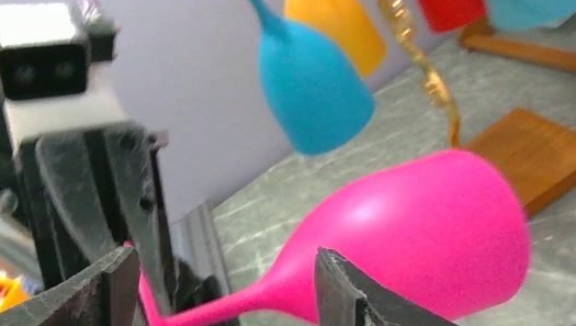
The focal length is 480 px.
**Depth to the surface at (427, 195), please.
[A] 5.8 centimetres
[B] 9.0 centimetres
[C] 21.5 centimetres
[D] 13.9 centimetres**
C

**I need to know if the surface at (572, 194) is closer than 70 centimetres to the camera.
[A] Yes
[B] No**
A

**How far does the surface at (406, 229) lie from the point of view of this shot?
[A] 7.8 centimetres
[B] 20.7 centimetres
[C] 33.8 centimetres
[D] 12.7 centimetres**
B

